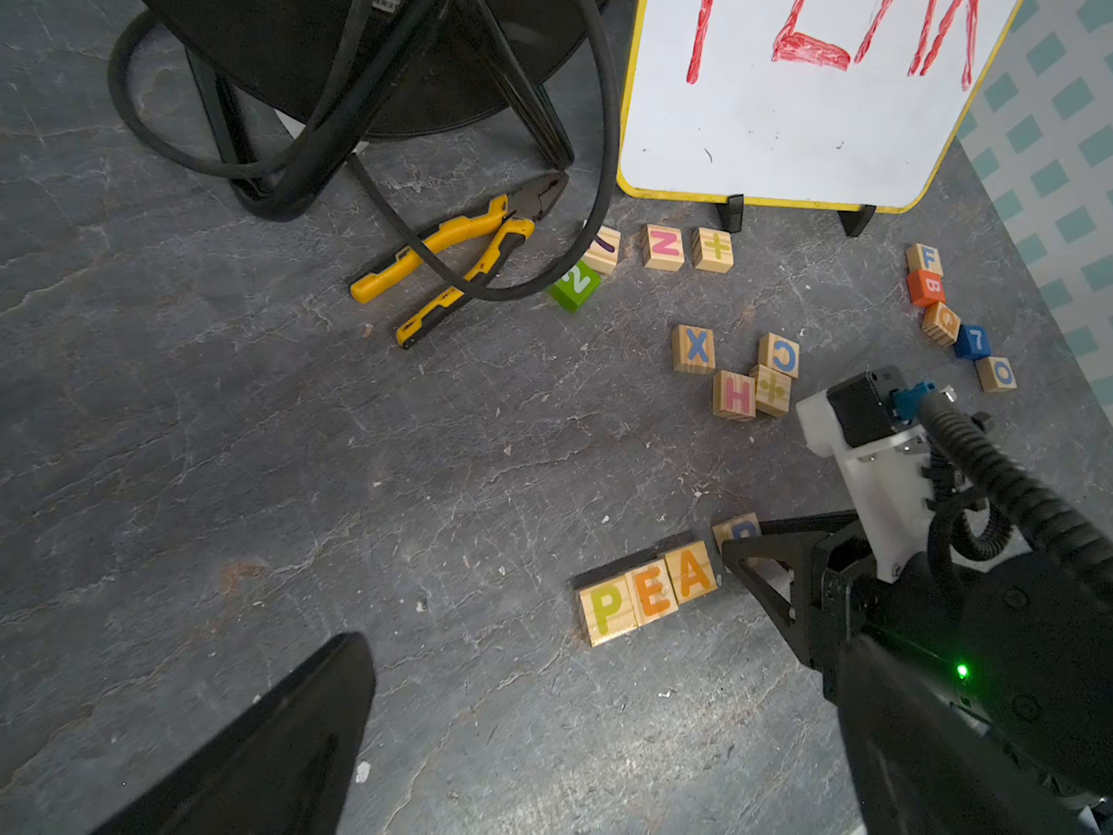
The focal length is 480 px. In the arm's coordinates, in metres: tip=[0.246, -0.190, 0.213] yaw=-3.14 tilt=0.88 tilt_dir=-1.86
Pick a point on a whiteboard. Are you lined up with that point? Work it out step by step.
Whiteboard: pixel (799, 123)
Where the gripper would land if it went straight down: (485, 615)
Error right in the picture: about 0.211 m
Error up in the picture: about 0.339 m
Picture right, in the arm's axes = (cos(yaw), sin(yaw)) = (cos(-3.14), sin(-3.14)) = (-1.000, -0.002)
Picture up, in the arm's axes = (-sin(yaw), cos(yaw)) = (0.002, -1.000)
Move = error right * picture right + error up * picture up = 0.211 * (-1.000, -0.002) + 0.339 * (0.002, -1.000) = (-0.210, -0.339) m
New position = tip + move = (0.246, -0.190) + (-0.210, -0.339) = (0.036, -0.529) m
Length of the move = sqrt((-0.210)^2 + (-0.339)^2) = 0.399 m
Lined up (within 0.02 m)? 0.399 >= 0.02, so no
